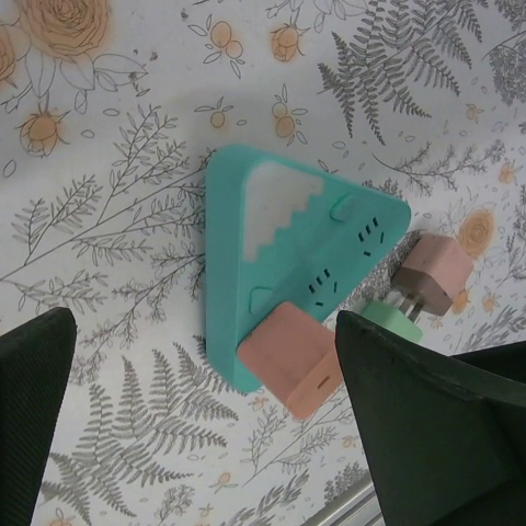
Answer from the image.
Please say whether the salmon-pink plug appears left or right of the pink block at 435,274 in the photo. left
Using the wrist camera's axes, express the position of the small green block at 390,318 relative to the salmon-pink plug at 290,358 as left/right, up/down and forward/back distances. right: 0.087 m, then up: 0.007 m, then forward: 0.091 m
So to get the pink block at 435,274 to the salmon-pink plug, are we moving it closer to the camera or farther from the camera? closer
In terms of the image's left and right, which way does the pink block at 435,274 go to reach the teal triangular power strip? left
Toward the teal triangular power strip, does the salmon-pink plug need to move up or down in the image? up
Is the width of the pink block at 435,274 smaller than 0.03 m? no
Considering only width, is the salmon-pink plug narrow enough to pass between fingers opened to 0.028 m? no
